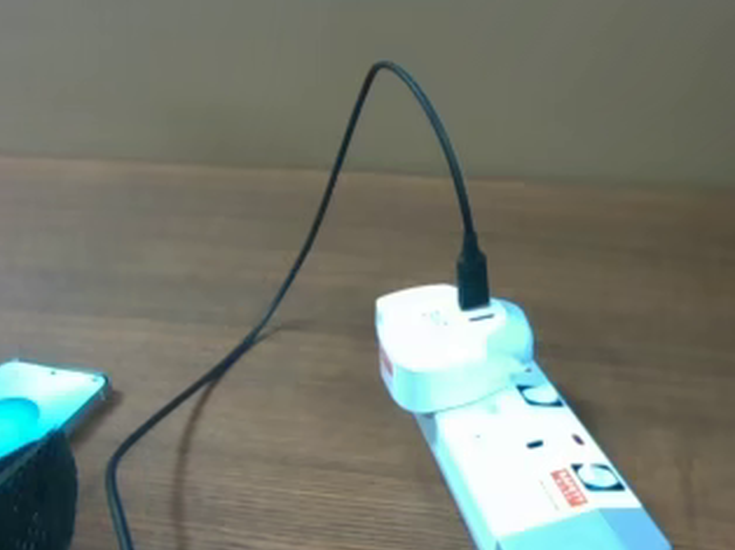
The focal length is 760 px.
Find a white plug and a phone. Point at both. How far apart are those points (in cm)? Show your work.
White plug: at (457, 352), depth ≈ 34.0 cm
Phone: at (31, 399), depth ≈ 37.8 cm
Gap in the image plane ≈ 21.5 cm
Depth gap = 37.8 − 34.0 = 3.8 cm
Distance = √(gap in the image plane² + depth gap²) = √(21.5² + 3.8²) = 21.8 cm
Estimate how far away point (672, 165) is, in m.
0.629
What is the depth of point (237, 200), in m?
0.611
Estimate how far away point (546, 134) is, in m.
0.631
